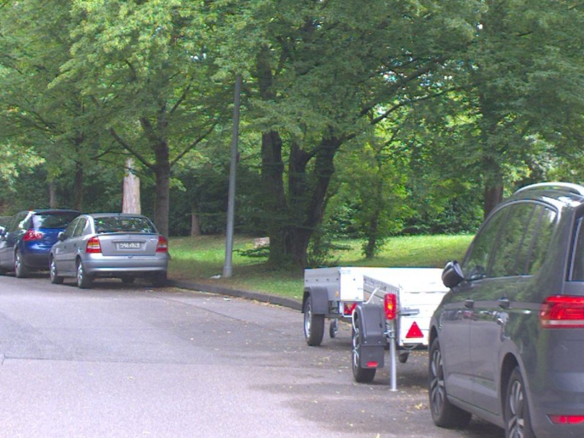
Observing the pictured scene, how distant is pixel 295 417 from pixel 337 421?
1.17 ft

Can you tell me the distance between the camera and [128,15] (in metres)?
36.0

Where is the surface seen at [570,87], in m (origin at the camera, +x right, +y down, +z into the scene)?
(4.72, -2.21, 35.62)

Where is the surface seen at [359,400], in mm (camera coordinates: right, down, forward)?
(530, 1414, 16448)

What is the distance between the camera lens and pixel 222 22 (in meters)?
36.3

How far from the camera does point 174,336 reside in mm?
24134

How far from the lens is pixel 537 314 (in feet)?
37.1

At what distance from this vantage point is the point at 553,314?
1127cm

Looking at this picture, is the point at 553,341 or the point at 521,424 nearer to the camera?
the point at 553,341

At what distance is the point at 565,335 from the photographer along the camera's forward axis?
11084 mm

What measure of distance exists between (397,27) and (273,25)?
209 inches

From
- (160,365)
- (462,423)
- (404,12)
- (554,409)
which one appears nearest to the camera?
(554,409)

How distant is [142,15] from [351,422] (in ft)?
71.0

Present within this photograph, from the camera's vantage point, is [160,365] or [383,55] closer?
[160,365]

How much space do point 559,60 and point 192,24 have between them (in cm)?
625

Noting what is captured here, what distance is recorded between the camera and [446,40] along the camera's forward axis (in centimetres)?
3680

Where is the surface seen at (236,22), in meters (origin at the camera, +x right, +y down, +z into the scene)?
(-0.97, -3.40, 36.65)

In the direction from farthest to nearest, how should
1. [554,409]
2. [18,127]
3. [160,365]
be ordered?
1. [18,127]
2. [160,365]
3. [554,409]

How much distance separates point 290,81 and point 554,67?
612 centimetres

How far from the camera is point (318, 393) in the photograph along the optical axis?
670 inches

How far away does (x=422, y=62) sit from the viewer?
128ft

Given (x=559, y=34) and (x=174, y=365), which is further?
(x=559, y=34)

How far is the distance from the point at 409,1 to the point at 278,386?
2035 centimetres
